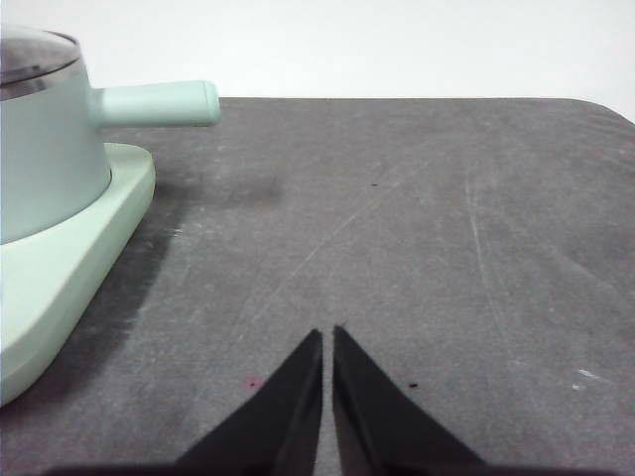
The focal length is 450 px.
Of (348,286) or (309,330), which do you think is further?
(348,286)

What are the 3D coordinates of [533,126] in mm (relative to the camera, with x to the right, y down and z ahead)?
(281, -149, 609)

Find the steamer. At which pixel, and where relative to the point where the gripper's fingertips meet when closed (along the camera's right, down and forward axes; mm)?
(45, 149), offset (-163, -80, 137)

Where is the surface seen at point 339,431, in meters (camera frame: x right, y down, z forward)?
(0.003, 0.047, 0.108)

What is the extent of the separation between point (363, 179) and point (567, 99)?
44.8cm

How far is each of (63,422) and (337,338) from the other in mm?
191

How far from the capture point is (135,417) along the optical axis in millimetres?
232

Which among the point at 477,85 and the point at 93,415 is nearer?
the point at 93,415

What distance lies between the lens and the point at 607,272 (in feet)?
1.13

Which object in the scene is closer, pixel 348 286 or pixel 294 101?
pixel 348 286

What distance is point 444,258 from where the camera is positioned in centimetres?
35.5

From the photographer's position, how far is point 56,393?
0.796 ft

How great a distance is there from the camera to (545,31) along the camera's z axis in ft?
2.11

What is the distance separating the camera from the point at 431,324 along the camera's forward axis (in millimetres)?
293

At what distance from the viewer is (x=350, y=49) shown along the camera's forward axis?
65.6cm

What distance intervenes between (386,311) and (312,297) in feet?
0.17

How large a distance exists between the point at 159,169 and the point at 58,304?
272 millimetres

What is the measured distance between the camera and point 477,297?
0.32m
